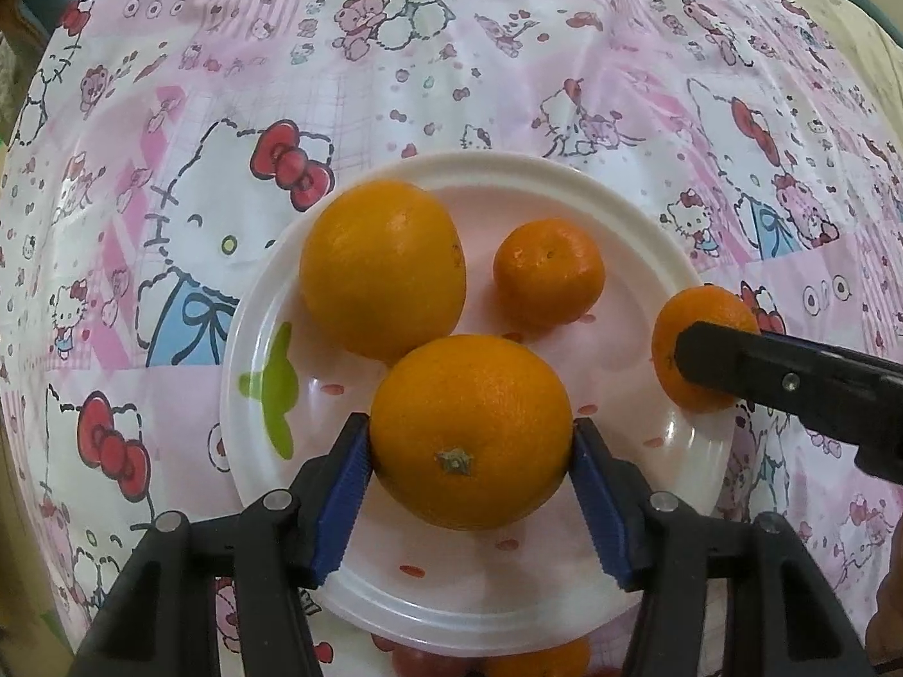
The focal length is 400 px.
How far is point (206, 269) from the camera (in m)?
0.145
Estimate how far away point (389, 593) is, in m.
0.111
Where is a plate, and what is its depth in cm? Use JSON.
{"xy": [529, 584], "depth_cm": 12.3}
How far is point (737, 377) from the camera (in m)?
0.090
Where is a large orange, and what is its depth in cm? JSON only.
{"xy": [472, 414], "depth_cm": 9.6}
